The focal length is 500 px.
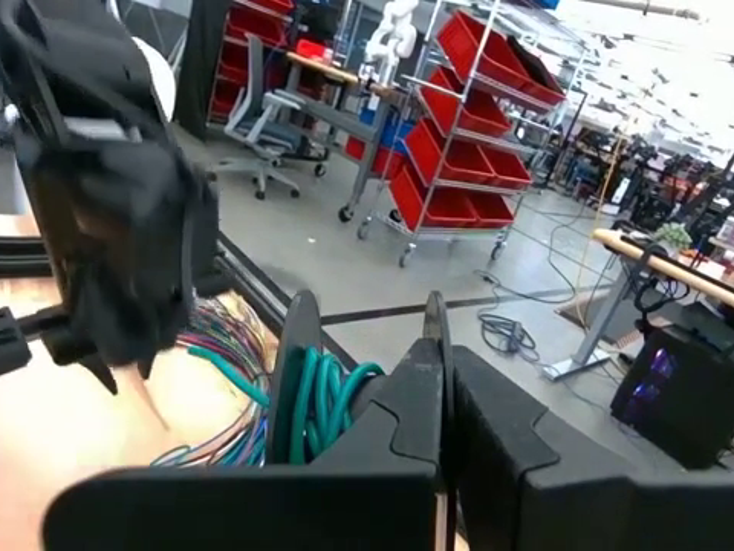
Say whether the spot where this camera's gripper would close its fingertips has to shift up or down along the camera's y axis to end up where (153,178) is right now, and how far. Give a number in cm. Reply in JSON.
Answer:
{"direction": "up", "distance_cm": 7.3}

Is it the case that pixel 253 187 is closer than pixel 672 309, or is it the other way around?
pixel 672 309

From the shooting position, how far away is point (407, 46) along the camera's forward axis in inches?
126.51

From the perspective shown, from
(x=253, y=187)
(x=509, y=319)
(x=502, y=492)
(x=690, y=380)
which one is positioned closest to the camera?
(x=502, y=492)

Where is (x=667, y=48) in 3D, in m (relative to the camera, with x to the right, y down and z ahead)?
(2.916, -2.203, 4.604)

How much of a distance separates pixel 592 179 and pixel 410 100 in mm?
2994

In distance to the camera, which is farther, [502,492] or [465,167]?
[465,167]

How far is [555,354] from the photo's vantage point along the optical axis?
8.858 ft

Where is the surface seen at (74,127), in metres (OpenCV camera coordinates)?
(-0.164, -0.083, 0.287)

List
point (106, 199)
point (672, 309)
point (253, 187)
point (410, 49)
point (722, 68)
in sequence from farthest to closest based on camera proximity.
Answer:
point (722, 68) → point (253, 187) → point (410, 49) → point (672, 309) → point (106, 199)

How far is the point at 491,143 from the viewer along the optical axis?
10.612 ft

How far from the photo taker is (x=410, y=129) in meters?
3.342

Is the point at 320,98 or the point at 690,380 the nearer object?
the point at 690,380

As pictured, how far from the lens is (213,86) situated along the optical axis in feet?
13.912

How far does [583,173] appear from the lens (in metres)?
5.325

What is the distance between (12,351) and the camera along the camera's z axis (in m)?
0.335

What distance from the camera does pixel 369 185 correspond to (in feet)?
12.741

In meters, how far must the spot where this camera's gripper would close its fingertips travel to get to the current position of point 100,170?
0.251

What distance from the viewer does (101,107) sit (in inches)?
11.85

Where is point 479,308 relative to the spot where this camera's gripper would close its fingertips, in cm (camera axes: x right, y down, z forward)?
(66.6, 18.0, 285.2)

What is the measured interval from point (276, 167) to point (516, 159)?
1.904 meters

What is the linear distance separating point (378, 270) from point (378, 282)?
7.26 inches

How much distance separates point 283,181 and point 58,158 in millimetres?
3583

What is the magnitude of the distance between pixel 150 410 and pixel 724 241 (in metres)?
2.299

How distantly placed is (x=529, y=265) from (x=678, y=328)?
1988mm

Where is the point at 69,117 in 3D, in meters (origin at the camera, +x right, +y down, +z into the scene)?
(-0.171, -0.091, 0.295)

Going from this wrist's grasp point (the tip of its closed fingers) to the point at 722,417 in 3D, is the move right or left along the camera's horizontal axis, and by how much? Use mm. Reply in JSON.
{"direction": "right", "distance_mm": 1470}
